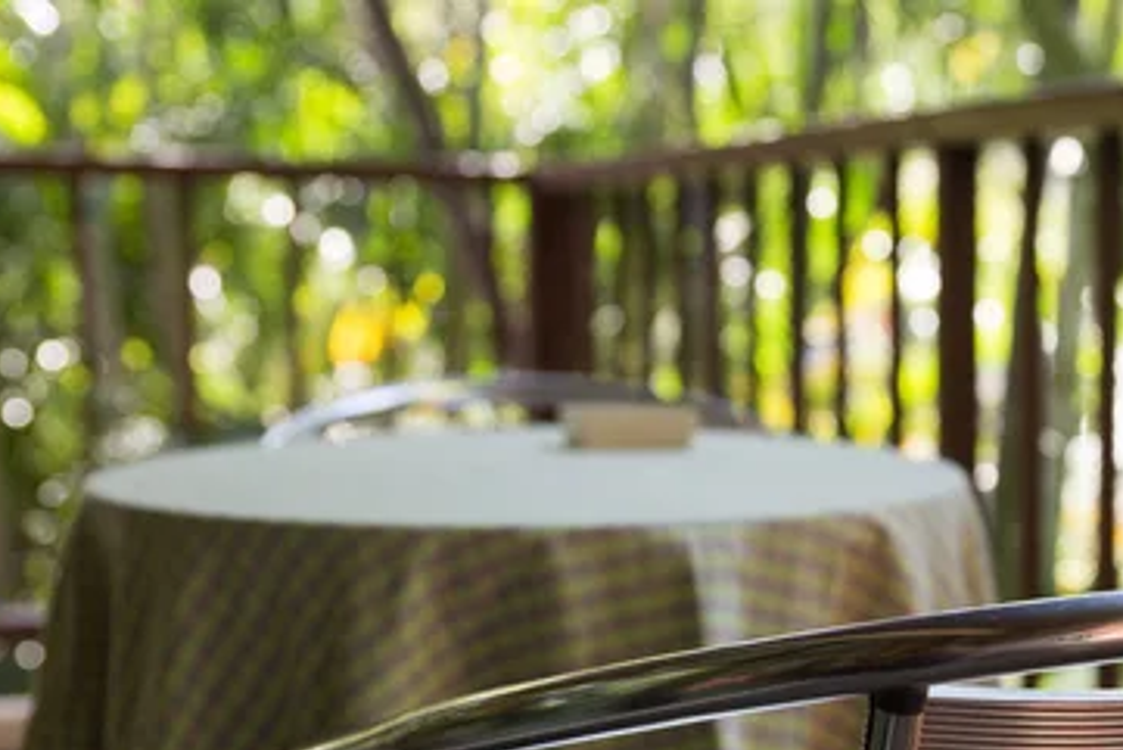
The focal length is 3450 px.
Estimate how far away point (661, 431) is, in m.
2.936
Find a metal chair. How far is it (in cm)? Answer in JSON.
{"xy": [477, 396], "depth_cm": 371.6}
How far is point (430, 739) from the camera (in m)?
1.924
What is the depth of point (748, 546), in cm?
250.9
